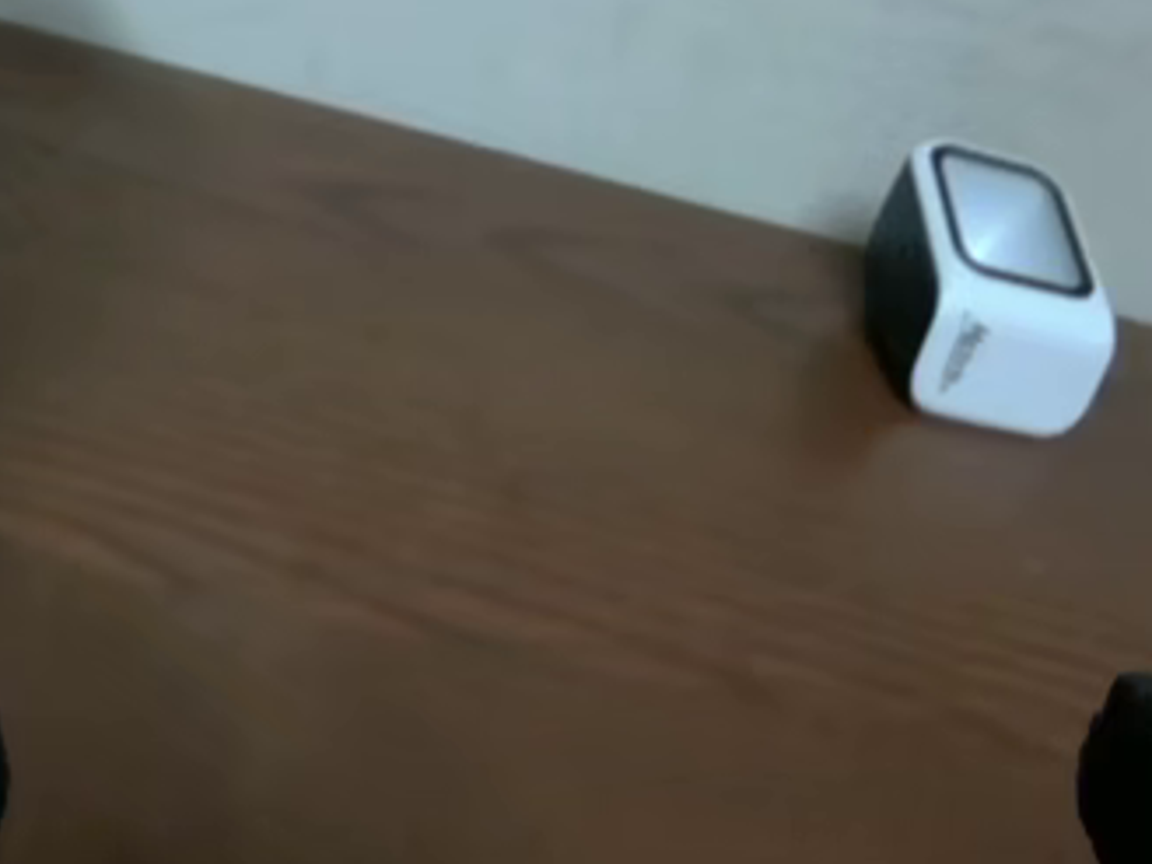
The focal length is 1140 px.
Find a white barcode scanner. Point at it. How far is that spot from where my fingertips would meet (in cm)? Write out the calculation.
Where the fingertips would meet: at (523, 733), depth ≈ 9.5 cm
White barcode scanner: at (985, 295), depth ≈ 47.3 cm
Ahead = object depth - fingertip depth = 47.3 - 9.5 = 37.8 cm
Right of the fingertips ≈ 18.9 cm
Down from the fingertips ≈ -4.9 cm
Total distance = √(ahead² + right² + down²) = √(37.8² + 18.9² + (-4.9)²) = 42.5 cm
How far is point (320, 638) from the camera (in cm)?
30.9
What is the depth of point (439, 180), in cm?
56.6
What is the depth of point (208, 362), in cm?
39.6
